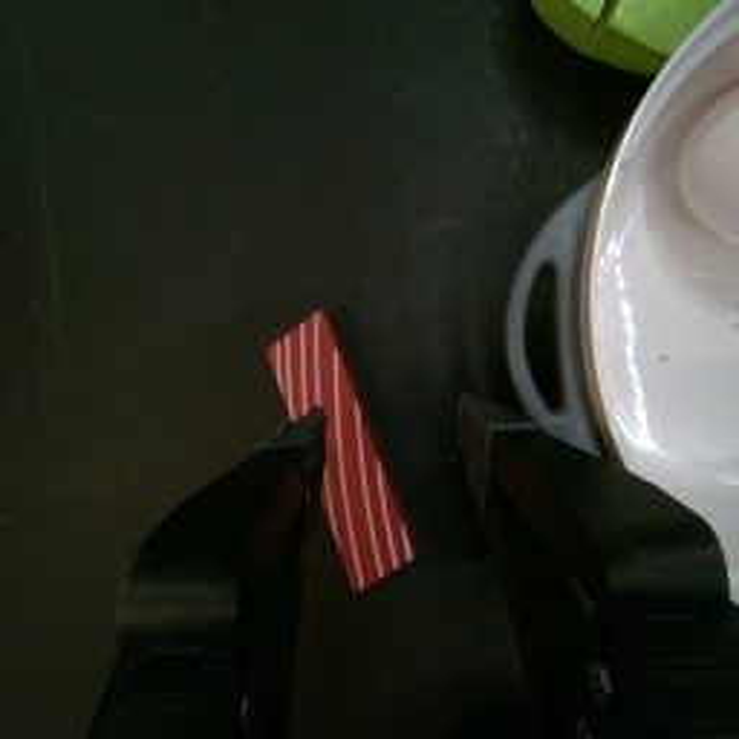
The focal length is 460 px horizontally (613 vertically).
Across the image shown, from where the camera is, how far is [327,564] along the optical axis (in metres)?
0.175

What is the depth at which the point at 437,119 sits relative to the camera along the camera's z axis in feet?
0.557

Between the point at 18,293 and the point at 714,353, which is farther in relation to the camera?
the point at 18,293

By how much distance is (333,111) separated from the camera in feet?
0.580

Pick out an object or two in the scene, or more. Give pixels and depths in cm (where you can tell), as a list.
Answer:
- red striped strip (347, 448): 16.7 cm
- white pot (679, 261)

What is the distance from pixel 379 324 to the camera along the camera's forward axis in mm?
172

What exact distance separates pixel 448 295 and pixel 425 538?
6.8 cm

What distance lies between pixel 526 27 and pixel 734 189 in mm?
81

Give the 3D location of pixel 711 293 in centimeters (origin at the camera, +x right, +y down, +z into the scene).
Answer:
(11.8, -2.0, 15.4)

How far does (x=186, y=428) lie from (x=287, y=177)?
0.283ft

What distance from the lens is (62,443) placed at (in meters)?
0.194

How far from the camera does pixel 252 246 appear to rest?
7.13 inches

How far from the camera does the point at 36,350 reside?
19.8cm

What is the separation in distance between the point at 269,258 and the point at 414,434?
7.7cm

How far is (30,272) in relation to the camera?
0.199 metres

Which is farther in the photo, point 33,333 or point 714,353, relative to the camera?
point 33,333

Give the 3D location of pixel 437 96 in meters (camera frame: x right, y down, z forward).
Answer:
(0.026, -0.077, 0.170)
